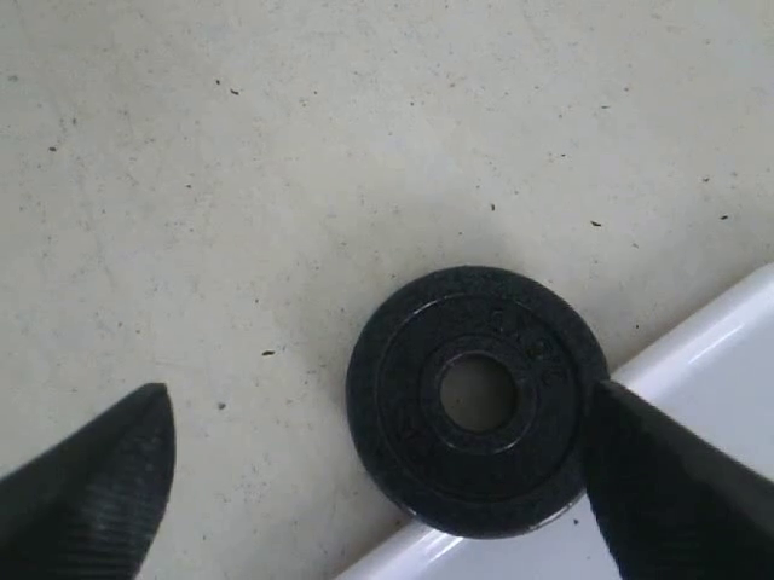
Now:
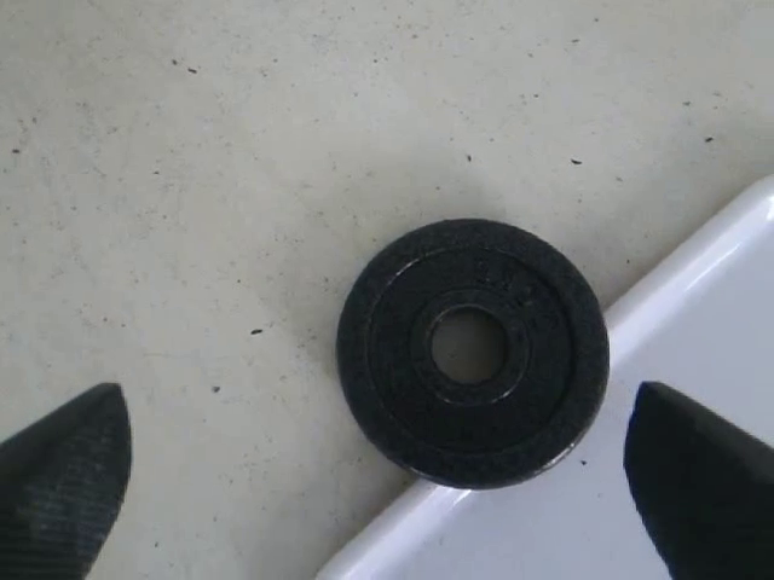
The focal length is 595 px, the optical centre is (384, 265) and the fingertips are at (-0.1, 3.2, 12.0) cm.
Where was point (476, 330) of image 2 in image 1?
[485, 378]
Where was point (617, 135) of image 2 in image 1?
[637, 203]
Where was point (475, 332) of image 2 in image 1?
[485, 380]
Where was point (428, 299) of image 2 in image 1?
[442, 341]
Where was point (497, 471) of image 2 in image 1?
[494, 522]
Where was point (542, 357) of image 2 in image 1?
[548, 412]
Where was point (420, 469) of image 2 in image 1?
[418, 511]
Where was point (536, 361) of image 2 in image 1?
[542, 417]
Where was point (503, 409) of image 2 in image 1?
[506, 460]
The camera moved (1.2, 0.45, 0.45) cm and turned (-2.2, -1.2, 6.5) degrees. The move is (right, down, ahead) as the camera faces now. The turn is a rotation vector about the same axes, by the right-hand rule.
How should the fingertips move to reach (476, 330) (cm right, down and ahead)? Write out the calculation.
Same point in image 1: (485, 378)
Lens distortion: small
Corrected for the turn = (485, 378) rotated by (2.2, 1.2, -6.5) degrees = (508, 342)
Disparity in x = 508 - 476 = 32 px
Pixels from centre = 508 - 384 = 124 px
Depth = (focal length * move right - pixels from centre * move ahead) / disparity = (595 * 1.2 - 124 * 0.45) / 32 = (714 - 55.8) / 32 = 658.2 / 32 = 20.6 cm
Right of the camera = (x - centre x) * depth / focal length = (476 - 384) * 20.6 / 595 = 3.2 cm
Down from the camera = (y - centre y) * depth / focal length = (330 - 265) * 20.6 / 595 = 2.3 cm
Offset = (right, down, depth) - fingertips = (3.2, 2.3, 20.6) - (-0.1, 3.2, 12.0) = (3.3, -0.9, 8.6) cm
If I closed now, would that point be between the fingertips? no
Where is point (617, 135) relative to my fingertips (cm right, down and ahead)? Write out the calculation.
Same point in image 1: (637, 203)
Lens distortion: small
Corrected for the turn = (637, 203) rotated by (2.2, 1.2, -6.5) degrees = (643, 150)
Disparity in x = 643 - 617 = 26 px
Pixels from centre = 643 - 384 = 259 px
Depth = (focal length * move right - pixels from centre * move ahead) / disparity = (595 * 1.2 - 259 * 0.45) / 26 = (714 - 116.55) / 26 = 597.45 / 26 = 23.0 cm
Right of the camera = (x - centre x) * depth / focal length = (617 - 384) * 23.0 / 595 = 9.0 cm
Down from the camera = (y - centre y) * depth / focal length = (135 - 265) * 23.0 / 595 = -5.0 cm
Offset = (right, down, depth) - fingertips = (9.0, -5.0, 23.0) - (-0.1, 3.2, 12.0) = (9.1, -8.2, 11.0) cm
If I closed now, would that point be between the fingertips? no
